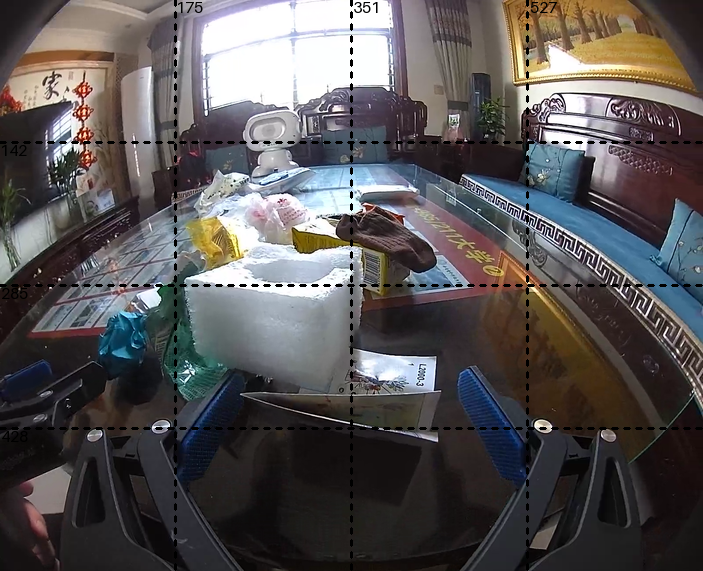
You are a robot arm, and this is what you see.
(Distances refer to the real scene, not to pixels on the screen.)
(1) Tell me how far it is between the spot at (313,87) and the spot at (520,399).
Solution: Best guess: 2.60 m.
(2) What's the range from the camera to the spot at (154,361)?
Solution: 0.16 m, roughly.
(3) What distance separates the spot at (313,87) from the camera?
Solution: Maybe 1.85 m.
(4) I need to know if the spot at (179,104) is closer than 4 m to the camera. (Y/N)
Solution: Y
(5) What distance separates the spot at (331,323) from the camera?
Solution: About 0.12 m.
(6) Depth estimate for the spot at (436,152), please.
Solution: I'd estimate 1.48 m.
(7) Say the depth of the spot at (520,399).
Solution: I'd say 0.13 m.
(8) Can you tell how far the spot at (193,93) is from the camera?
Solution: 1.68 m or so.
